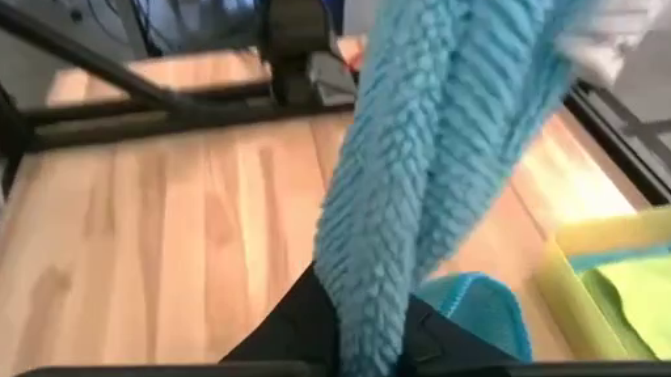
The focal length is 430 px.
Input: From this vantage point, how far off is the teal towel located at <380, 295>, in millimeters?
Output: 71mm.
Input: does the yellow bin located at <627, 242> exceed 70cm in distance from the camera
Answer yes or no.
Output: No.
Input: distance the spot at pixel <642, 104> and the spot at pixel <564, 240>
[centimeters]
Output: 201.9cm.
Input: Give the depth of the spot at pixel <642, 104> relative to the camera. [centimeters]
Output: 198.7cm.
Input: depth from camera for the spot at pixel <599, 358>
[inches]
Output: 13.6in.
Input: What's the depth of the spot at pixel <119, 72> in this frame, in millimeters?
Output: 479mm.
